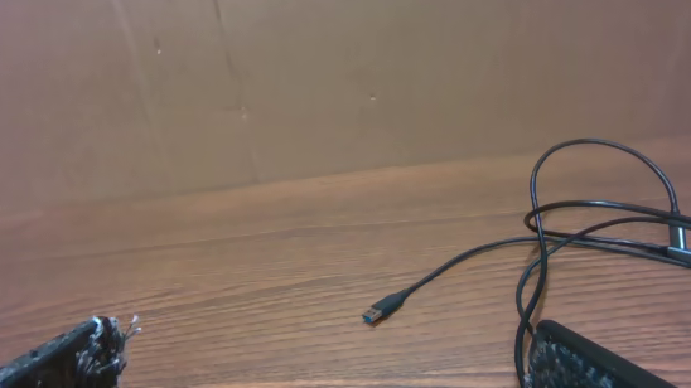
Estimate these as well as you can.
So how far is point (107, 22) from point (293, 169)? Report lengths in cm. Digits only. 33.5
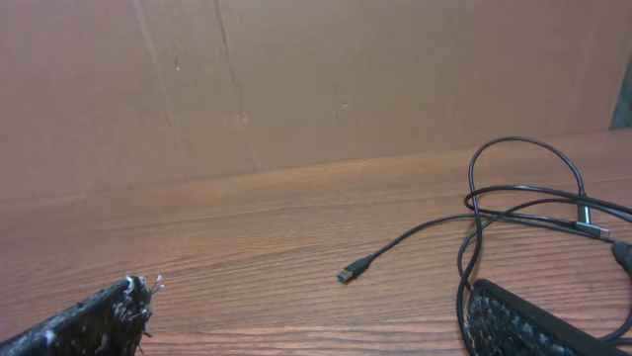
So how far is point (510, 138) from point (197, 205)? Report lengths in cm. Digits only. 59.4
